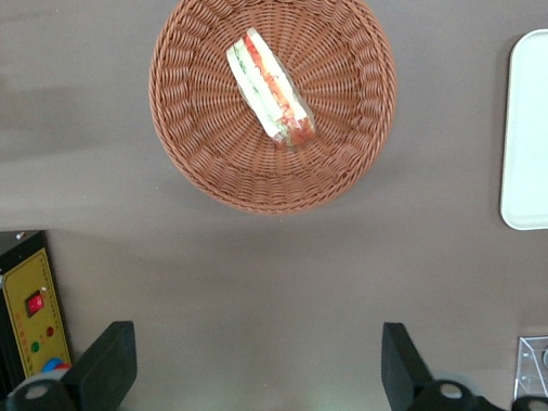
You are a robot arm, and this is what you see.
Q: Range to pixel (48, 274)?
A: 50.3 inches
B: 35.0 inches
C: 72.2 inches
D: 24.3 inches
A: D
Q: Range to pixel (128, 155)?
A: 39.8 inches
B: 13.2 inches
C: 22.9 inches
A: C
Q: Range to pixel (464, 35)?
A: 82.6 inches
B: 20.3 inches
C: 40.9 inches
D: 10.0 inches
A: B
Q: Range to pixel (130, 359)?
A: 4.2 inches
B: 5.8 inches
A: B
Q: Range to pixel (226, 356)?
A: 14.0 inches
B: 7.5 inches
C: 49.1 inches
D: 26.2 inches
A: D
Q: Range to pixel (230, 273)?
A: 24.6 inches
B: 53.2 inches
A: A
